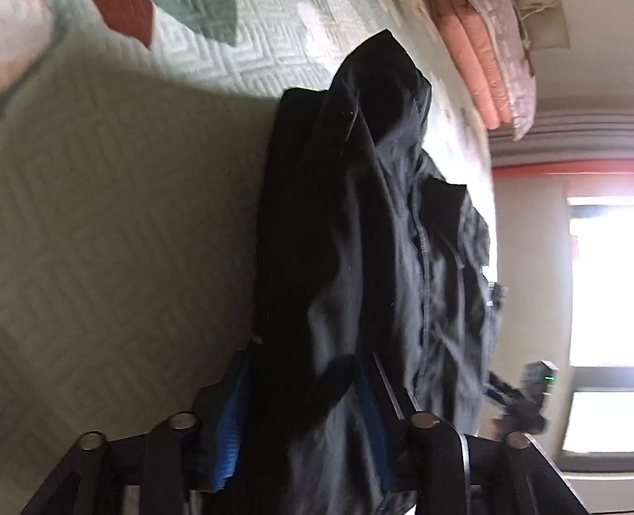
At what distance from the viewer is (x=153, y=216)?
13.1cm

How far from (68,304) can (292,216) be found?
0.101 metres

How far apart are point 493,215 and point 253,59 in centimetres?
114.3

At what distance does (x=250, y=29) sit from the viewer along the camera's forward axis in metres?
0.177

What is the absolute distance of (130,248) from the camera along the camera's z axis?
122 mm

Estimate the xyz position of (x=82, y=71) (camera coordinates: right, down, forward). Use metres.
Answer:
(-0.104, -0.086, 0.098)

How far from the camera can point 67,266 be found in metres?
0.099

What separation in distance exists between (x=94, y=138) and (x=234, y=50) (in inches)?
4.27

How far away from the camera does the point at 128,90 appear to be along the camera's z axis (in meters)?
0.118

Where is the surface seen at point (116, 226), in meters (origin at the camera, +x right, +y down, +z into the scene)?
(-0.085, -0.014, 0.117)

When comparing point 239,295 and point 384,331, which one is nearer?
point 384,331

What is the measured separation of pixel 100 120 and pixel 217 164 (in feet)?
0.224

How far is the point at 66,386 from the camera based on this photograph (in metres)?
0.092

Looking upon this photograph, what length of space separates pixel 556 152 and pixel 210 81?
1.933 metres

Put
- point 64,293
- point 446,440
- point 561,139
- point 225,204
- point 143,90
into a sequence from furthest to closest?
point 561,139 → point 225,204 → point 143,90 → point 64,293 → point 446,440

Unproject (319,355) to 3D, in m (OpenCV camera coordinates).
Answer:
(0.001, 0.036, 0.114)

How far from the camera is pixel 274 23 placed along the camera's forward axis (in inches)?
7.66

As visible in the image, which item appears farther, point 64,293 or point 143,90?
point 143,90

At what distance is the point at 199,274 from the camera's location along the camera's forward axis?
0.494 ft

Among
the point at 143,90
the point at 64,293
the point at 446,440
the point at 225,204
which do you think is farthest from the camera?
the point at 225,204

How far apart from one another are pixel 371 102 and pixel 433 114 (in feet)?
1.402

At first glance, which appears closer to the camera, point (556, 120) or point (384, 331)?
point (384, 331)

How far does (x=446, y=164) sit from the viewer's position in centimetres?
53.3
